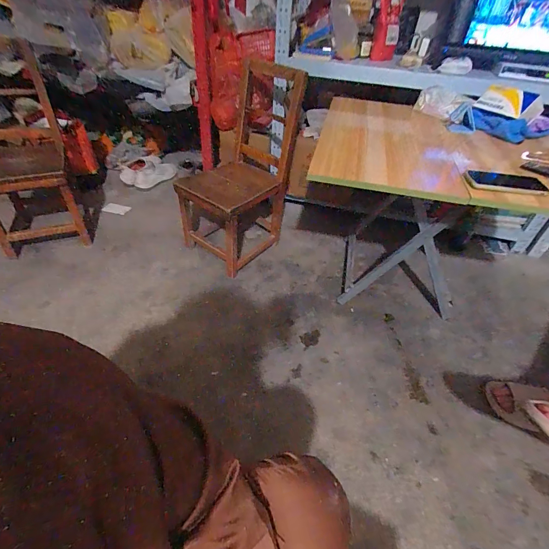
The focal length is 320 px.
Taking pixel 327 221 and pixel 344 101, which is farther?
pixel 327 221

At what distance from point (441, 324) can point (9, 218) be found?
175.0 centimetres

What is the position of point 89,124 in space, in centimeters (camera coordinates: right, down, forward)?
(-100.6, -81.9, 174.9)

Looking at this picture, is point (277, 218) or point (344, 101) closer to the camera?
point (344, 101)

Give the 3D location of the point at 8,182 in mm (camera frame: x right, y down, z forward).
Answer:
(-847, -292, 1022)

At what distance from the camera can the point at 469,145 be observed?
0.978 meters

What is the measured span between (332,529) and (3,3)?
5.695ft

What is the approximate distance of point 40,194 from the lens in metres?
1.320

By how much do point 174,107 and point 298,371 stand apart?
44.59 inches

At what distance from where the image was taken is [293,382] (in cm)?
92.8

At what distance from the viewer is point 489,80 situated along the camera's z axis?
3.427 feet

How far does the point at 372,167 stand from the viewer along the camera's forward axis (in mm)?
1183

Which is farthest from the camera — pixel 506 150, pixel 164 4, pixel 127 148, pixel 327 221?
pixel 127 148

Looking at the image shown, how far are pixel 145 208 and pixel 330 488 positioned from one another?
1.458 metres

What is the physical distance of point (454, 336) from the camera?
104.8 centimetres

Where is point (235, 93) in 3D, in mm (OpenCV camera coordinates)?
(-157, -736, 1304)

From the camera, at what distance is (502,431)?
82.9 centimetres

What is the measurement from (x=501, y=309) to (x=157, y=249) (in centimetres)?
131.3

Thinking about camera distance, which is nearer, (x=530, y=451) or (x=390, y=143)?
(x=530, y=451)

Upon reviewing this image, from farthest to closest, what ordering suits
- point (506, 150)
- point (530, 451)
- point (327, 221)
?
point (327, 221) → point (506, 150) → point (530, 451)

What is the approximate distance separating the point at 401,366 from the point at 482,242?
2.519 feet

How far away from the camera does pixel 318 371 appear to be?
0.959 m

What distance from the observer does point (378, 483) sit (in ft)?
2.427
